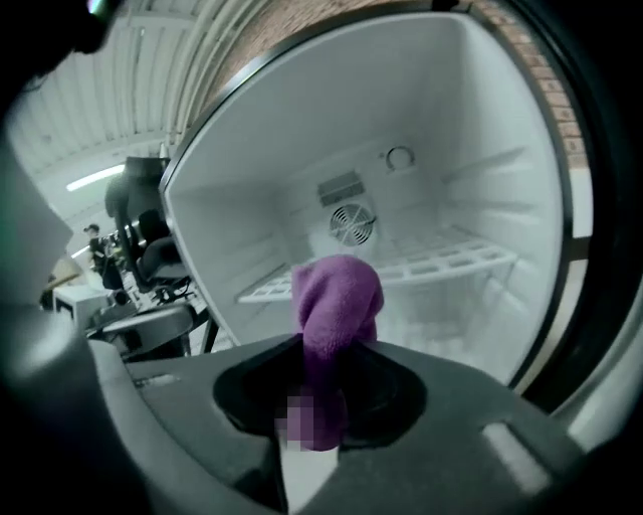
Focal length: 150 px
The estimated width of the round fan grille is 3.2 in.
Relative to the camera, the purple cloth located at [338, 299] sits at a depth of 3.5 in.
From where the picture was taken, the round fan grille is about 10.7 in away.
